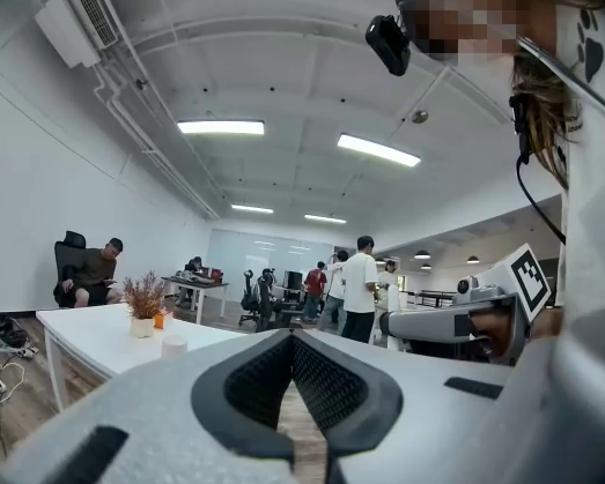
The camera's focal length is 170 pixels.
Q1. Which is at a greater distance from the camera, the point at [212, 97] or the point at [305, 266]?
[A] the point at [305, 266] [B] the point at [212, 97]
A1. A

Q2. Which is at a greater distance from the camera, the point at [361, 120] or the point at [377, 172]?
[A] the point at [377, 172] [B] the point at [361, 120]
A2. A

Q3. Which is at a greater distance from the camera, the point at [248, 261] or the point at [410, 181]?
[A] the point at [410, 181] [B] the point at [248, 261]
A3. B

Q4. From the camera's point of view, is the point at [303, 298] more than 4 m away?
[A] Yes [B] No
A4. A

